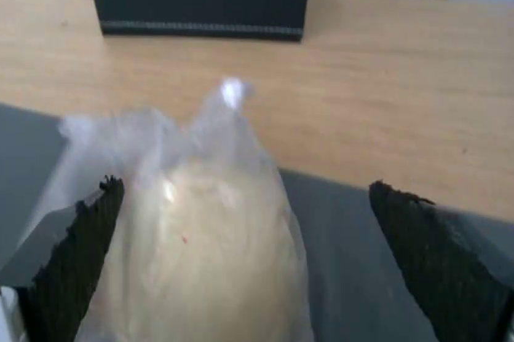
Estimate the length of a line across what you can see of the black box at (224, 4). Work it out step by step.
Real span ≈ 20.6 cm
Opposite edges: (95, 4), (305, 4)
Span in the image = 305 − 95 = 210 px
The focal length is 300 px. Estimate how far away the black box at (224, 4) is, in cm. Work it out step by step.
Depth = focal length × real span ÷ span in the image = 300 × 20.6 ÷ 210 = 29.4 cm
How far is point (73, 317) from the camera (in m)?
0.09
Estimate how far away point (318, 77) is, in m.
0.24
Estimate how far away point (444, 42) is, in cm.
27.2
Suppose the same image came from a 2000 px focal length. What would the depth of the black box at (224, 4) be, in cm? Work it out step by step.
Depth = focal length × real span ÷ span in the image = 2000 × 20.6 ÷ 210 = 196.2 cm
